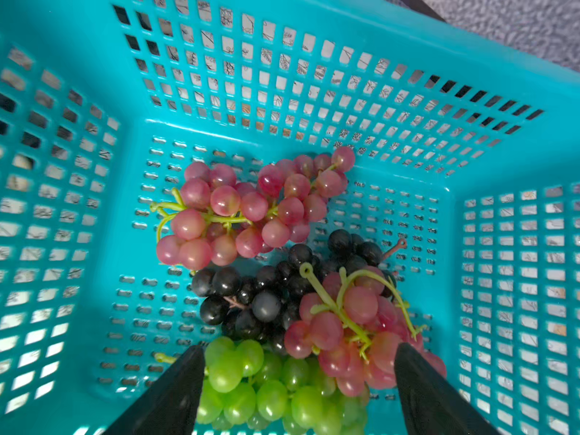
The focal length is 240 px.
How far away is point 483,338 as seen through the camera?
0.194 meters

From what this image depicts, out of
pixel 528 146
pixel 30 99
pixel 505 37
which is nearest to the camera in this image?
pixel 30 99

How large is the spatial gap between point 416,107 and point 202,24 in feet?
0.441

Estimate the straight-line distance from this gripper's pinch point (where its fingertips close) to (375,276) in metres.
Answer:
0.083

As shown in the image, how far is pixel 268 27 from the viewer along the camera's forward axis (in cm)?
15.8

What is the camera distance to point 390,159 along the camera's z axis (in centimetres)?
21.2

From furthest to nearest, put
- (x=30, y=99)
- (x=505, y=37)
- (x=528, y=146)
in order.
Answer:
(x=505, y=37) > (x=528, y=146) > (x=30, y=99)

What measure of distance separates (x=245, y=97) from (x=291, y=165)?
55 millimetres

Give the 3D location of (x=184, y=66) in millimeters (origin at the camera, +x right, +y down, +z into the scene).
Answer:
(-64, -86, 151)

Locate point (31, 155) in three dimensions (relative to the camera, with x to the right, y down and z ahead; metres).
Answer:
(-0.134, -0.030, 0.130)

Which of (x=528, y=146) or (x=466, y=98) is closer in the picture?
(x=466, y=98)

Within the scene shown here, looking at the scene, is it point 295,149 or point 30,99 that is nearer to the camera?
point 30,99

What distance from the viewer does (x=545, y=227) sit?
0.166 m

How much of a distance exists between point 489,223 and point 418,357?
0.587ft

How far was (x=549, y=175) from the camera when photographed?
16.8cm

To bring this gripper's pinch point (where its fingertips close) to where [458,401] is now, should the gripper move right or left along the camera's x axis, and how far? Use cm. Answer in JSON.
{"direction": "right", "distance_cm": 4.4}

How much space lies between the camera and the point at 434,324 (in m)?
0.214

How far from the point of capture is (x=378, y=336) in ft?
0.468

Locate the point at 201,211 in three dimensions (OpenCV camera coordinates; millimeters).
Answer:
(-59, -4, 166)

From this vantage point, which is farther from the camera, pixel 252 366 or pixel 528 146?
pixel 528 146

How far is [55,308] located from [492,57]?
0.943 ft

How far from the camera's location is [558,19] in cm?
18.5

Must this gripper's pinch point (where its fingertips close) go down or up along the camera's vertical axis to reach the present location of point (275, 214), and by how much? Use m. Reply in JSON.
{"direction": "up", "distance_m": 0.053}

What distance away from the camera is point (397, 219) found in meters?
0.221

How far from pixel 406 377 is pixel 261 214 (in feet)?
0.375

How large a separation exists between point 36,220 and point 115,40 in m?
0.104

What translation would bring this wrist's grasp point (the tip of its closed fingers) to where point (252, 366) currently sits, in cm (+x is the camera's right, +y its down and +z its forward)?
(-2.5, 3.3, 5.3)
